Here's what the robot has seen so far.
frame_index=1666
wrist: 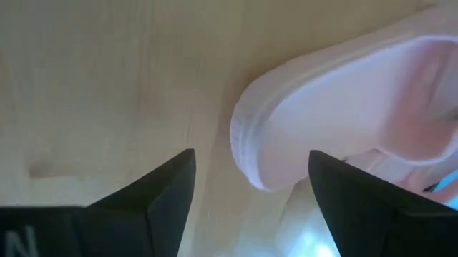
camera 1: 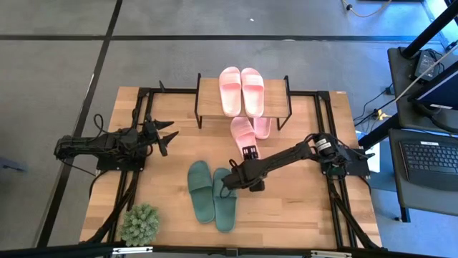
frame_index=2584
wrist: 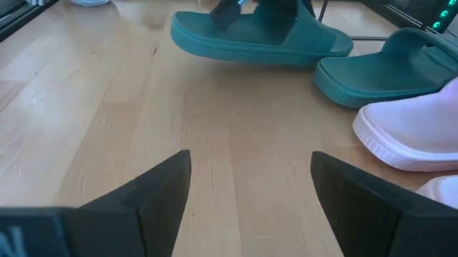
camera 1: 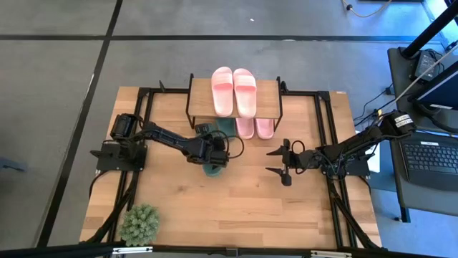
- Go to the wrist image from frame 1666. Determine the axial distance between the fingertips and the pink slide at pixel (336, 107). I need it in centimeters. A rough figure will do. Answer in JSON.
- {"estimate_cm": 6}
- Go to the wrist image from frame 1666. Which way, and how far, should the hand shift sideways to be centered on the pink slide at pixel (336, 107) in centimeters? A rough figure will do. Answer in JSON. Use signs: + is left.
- {"left_cm": -6}
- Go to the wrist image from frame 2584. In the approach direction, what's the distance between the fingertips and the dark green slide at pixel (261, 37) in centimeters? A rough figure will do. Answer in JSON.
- {"estimate_cm": 22}
